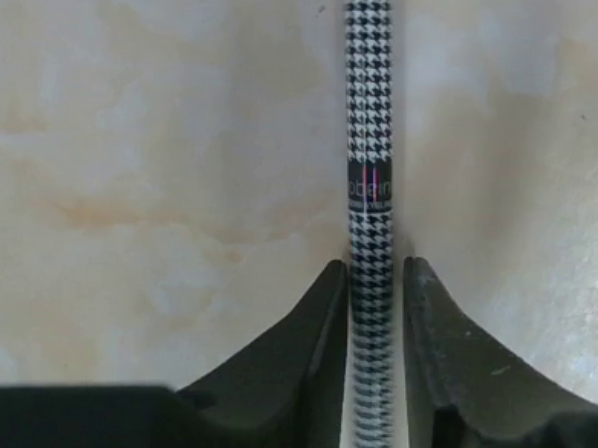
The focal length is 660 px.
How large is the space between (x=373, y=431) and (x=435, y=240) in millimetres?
49

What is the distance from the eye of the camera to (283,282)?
0.155 meters

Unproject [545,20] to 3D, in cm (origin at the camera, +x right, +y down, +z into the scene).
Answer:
(5.2, -4.3, 13.2)

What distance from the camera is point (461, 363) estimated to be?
0.284ft

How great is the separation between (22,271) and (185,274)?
38 millimetres

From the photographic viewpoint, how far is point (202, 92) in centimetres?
14.6

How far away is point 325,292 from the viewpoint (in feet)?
0.395

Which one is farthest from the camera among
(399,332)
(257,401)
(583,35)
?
(399,332)

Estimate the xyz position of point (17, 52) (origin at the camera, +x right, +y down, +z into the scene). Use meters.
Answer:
(-0.060, -0.037, 0.148)

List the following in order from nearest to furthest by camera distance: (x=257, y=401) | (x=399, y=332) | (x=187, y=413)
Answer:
(x=187, y=413)
(x=257, y=401)
(x=399, y=332)

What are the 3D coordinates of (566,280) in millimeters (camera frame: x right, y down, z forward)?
(62, 13, 147)

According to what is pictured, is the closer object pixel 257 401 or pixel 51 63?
pixel 257 401

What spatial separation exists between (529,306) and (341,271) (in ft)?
0.158

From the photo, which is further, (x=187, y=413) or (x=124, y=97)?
(x=124, y=97)

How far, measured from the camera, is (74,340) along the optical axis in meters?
0.166

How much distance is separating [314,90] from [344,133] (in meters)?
0.011

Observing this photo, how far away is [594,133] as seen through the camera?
13.7 cm

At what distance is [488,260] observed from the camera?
148 mm

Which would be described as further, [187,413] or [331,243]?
[331,243]

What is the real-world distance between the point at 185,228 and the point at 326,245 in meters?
0.032

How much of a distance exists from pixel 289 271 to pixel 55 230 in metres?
0.054

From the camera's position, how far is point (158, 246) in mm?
157

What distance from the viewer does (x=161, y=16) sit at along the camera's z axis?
5.60 inches
